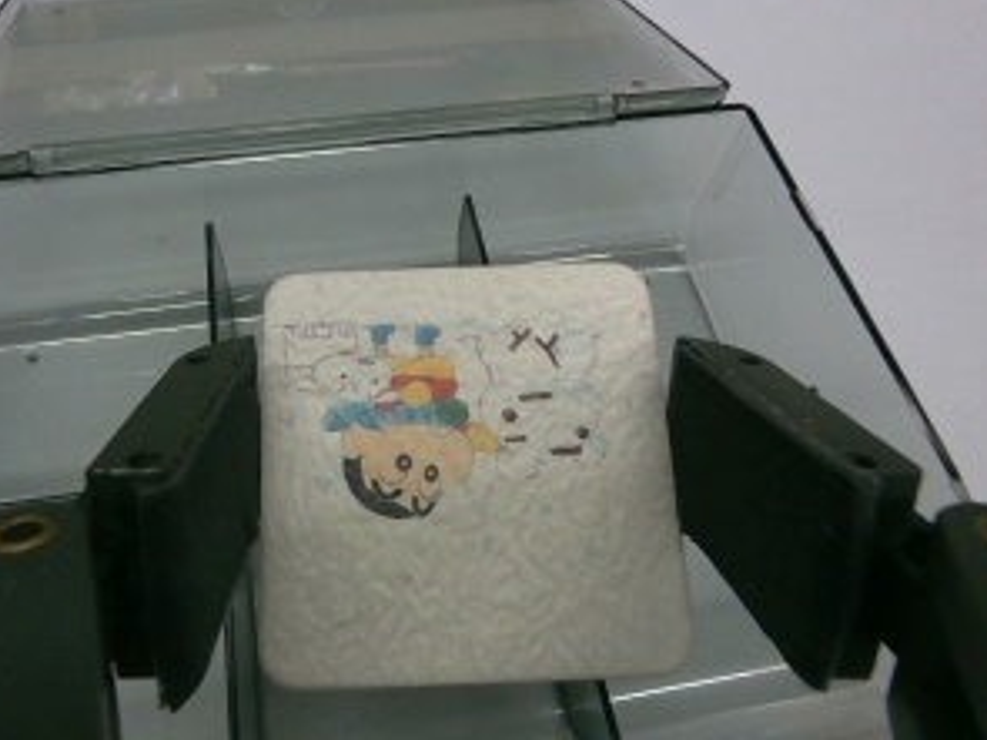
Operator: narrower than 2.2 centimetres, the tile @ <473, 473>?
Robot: no
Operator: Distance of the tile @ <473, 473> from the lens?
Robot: 8.9 centimetres
